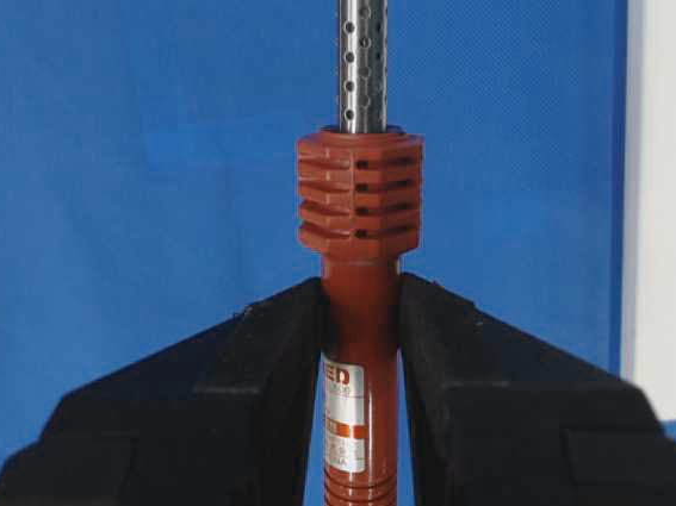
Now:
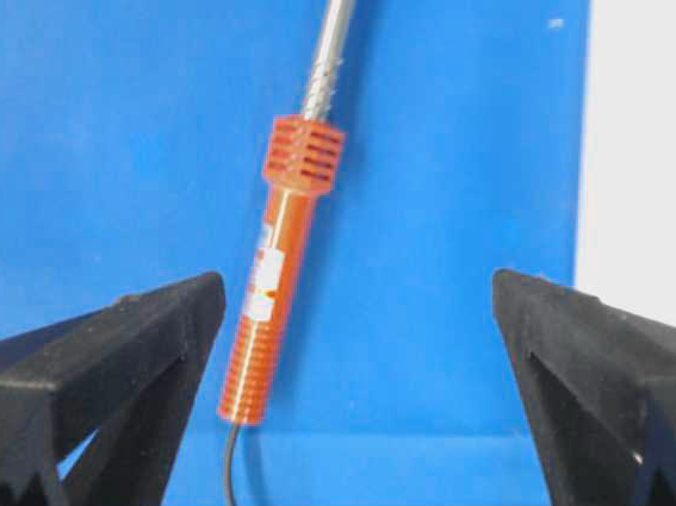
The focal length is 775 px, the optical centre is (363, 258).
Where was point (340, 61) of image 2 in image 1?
out of view
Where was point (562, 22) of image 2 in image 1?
out of view
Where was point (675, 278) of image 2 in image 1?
out of view
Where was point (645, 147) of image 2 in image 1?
out of view
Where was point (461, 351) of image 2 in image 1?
out of view
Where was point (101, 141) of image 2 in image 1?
out of view
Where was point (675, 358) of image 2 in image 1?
on the gripper
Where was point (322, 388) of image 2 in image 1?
out of view
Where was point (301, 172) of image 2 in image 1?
moved
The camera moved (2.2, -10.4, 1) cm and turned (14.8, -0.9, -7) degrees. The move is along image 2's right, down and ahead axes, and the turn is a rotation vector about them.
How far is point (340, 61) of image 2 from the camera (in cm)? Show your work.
In image 1: out of view, so can't triangulate
Depth by eye ≈ 27.1 cm
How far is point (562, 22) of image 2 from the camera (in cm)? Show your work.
In image 1: out of view, so can't triangulate
Depth by eye ≈ 28.0 cm
